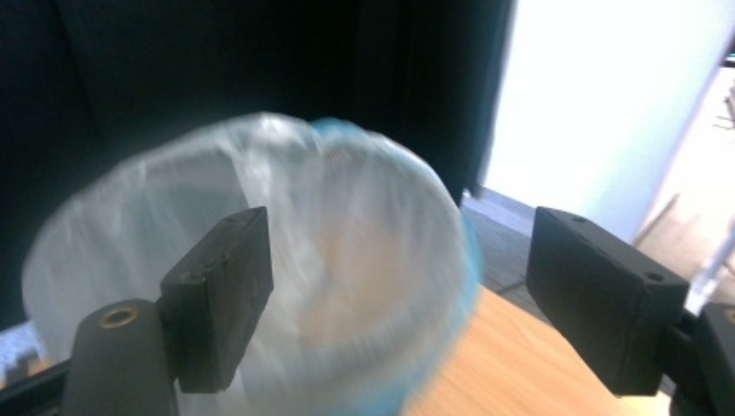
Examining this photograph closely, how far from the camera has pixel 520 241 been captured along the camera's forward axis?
1925 millimetres

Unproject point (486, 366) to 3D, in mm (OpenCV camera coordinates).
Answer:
(145, 193, 454)

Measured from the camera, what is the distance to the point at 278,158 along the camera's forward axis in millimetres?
320

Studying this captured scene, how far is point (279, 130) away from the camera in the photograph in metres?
0.321

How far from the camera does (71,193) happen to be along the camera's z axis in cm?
98.0

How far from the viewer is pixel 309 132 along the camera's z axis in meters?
0.323

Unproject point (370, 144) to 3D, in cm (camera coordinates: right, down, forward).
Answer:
(0.3, -5.2, 31.0)

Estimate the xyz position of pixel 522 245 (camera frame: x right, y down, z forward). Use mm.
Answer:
(790, 191, 1906)

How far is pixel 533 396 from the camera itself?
0.421 metres

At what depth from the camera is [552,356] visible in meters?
0.468

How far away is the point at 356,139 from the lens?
31.6 cm

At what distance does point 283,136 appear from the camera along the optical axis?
320 mm
